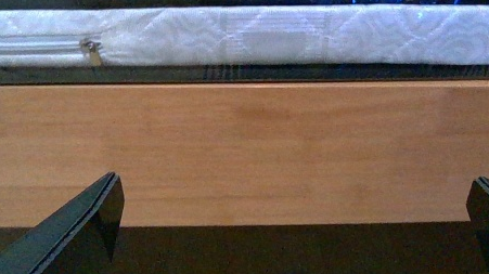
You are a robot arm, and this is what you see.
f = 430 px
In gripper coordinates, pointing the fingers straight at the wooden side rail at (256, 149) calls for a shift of 7 millimeters to the left and 152 millimeters down.
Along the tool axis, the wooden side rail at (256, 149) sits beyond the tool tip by 223 millimeters.
